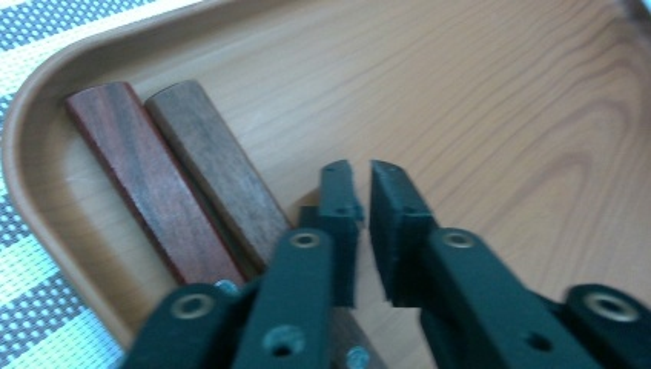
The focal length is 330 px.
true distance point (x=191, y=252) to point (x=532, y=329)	7.2 centimeters
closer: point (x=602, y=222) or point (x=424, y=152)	point (x=424, y=152)
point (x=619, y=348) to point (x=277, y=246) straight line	5.8 centimeters
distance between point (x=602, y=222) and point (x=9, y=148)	23.9 centimeters
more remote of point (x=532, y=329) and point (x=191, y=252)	point (x=191, y=252)
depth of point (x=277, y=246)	6.9 centimeters
